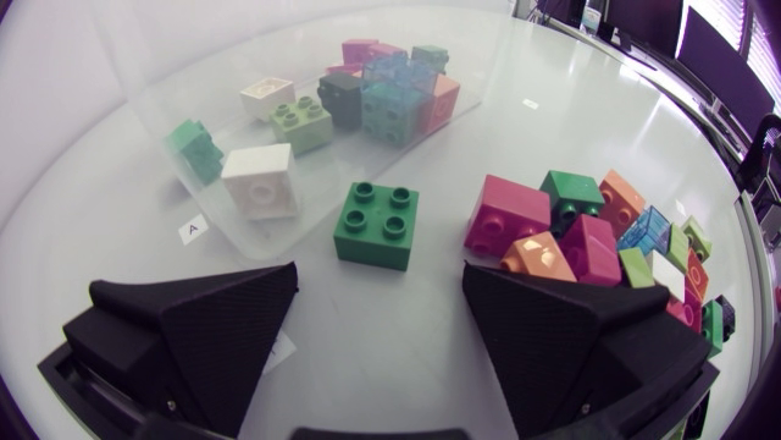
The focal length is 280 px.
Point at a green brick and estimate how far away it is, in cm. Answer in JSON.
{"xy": [376, 223], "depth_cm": 11.3}
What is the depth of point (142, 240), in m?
0.124
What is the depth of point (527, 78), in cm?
27.9
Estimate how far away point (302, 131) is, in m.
0.093
